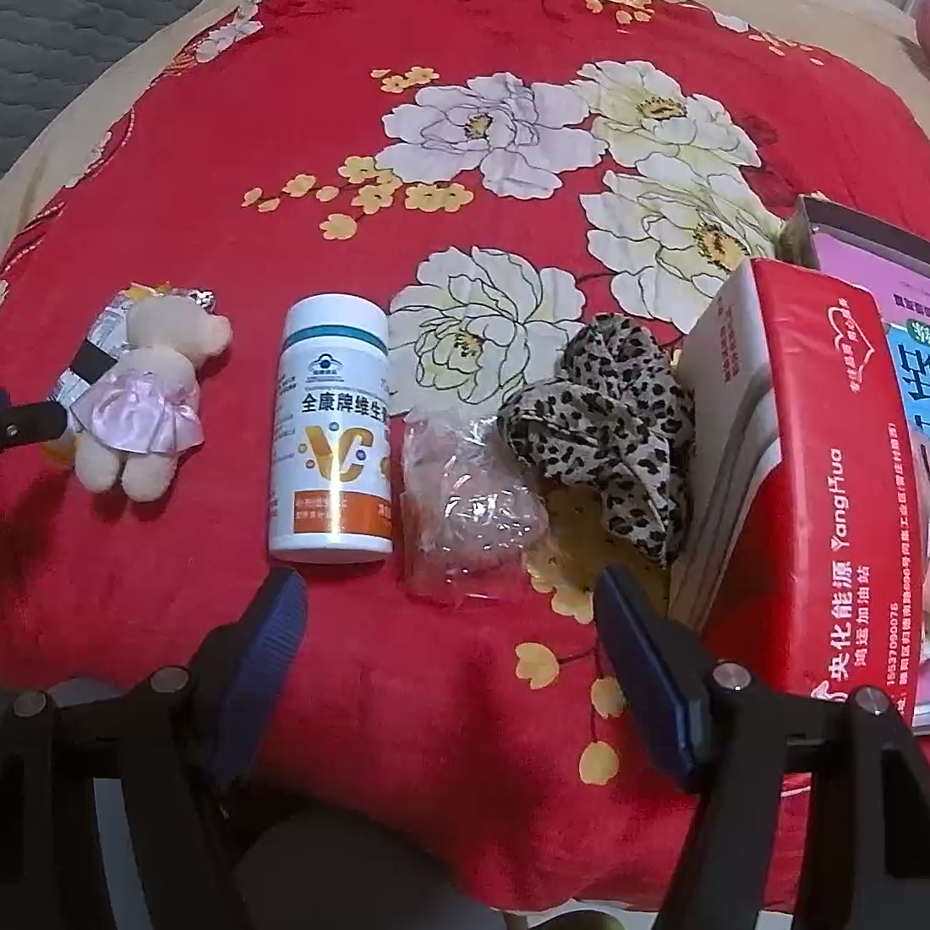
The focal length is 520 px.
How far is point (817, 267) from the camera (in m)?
0.225
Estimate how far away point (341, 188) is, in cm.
30.3
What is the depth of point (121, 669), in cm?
20.1
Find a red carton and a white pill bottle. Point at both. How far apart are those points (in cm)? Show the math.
Red carton: at (799, 566), depth: about 11.9 cm
White pill bottle: at (330, 432), depth: about 19.0 cm
Gap in the image plane: about 14.8 cm
Depth gap = 19.0 - 11.9 = 7.1 cm
Total distance = sqrt(gap in the image plane^2 + depth gap^2) = sqrt(14.8^2 + 7.1^2) = 16.4 cm
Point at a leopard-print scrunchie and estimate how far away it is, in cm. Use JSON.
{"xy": [611, 424], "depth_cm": 17.6}
